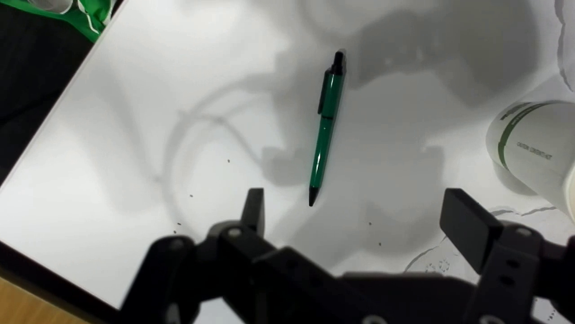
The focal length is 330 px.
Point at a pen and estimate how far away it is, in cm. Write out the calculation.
Pixel: (326, 119)
Endpoints: (311, 206), (338, 51)
Size in the image = √((338 − 311)² + (206 − 51)²) = 157 px
Real size ≈ 13.8 cm
Distance = focal length × real size / size in the image = 330 × 13.8 / 157 = 29.0 cm
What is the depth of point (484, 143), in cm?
31.1
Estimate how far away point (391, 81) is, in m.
0.286
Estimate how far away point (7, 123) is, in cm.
102.2
